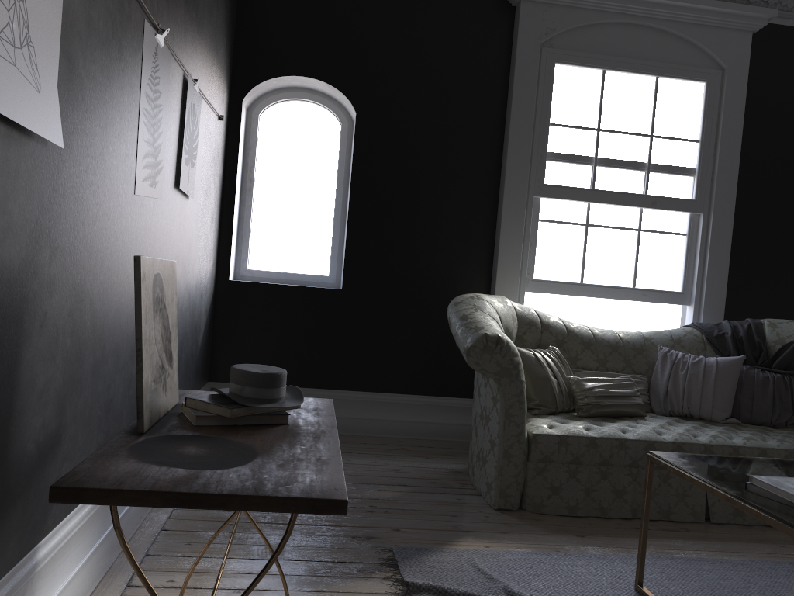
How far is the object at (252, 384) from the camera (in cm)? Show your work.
Endpoints: (212, 389), (303, 398)
Real span ≈ 27.0 cm
Apparent span = √((303 − 212)² + (398 − 389)²) = 91 px
Focal length ≈ 690 px
Distance = focal length × real span ÷ apparent span = 690 × 27.0 ÷ 91 = 204.7 cm
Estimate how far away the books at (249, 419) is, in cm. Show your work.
Endpoints: (184, 415), (289, 421)
Real span ≈ 30.5 cm
Apparent span = √((289 − 184)² + (421 − 415)²) = 105 px
Distance = focal length × real span ÷ apparent span = 690 × 30.5 ÷ 105 = 200.4 cm
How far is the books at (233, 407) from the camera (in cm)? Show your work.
Endpoints: (185, 396), (297, 408)
Real span ≈ 32.8 cm
Apparent span = √((297 − 185)² + (408 − 396)²) = 113 px
Distance = focal length × real span ÷ apparent span = 690 × 32.8 ÷ 113 = 200.3 cm
